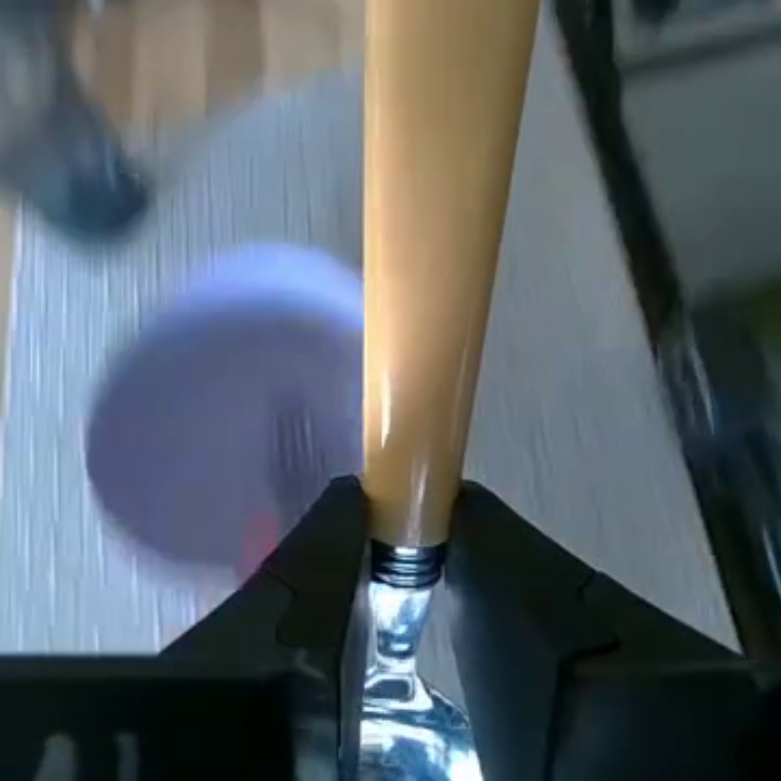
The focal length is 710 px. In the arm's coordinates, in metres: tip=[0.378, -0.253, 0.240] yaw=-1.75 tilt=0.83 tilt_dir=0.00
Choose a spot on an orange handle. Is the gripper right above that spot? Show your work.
Orange handle: pixel (439, 237)
Spot straight below the gripper: (417, 520)
Gap right in the image ≈ 0.009 m
Gap up in the image ≈ 0.022 m
Image right, in the arm's axes = (cos(yaw), sin(yaw)) = (cos(-1.75), sin(-1.75)) = (-0.178, -0.984)
Image up, in the arm's axes = (-sin(yaw), cos(yaw)) = (0.984, -0.178)
Move = gap right × image right + gap up × image up = 0.009 × (-0.178, -0.984) + 0.022 × (0.984, -0.178) = (0.020, -0.013) m
New position = tip + move = (0.378, -0.253) + (0.020, -0.013) = (0.398, -0.266) m
Distance to move = √(0.020² + (-0.013)²) = 0.024 m
Lined up (within 0.02 m)? 0.024 ≥ 0.02, so no
